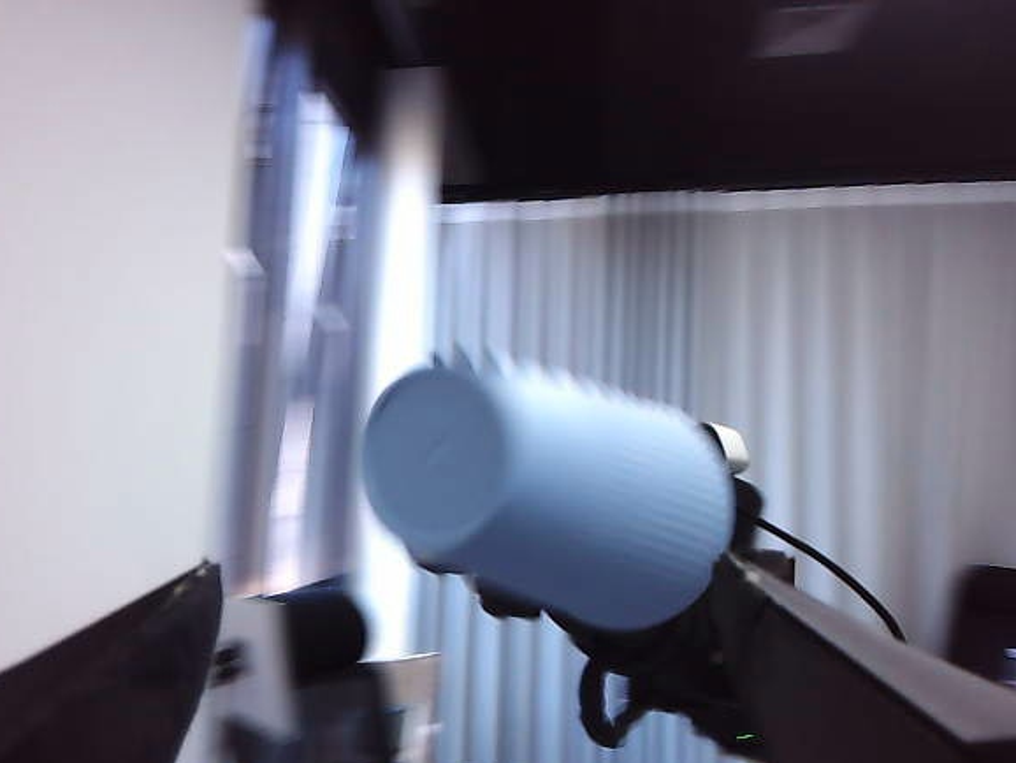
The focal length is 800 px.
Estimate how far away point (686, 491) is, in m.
0.25
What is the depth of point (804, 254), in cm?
322.5
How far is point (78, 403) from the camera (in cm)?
119.9
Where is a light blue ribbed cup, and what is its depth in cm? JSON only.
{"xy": [538, 484], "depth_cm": 22.6}
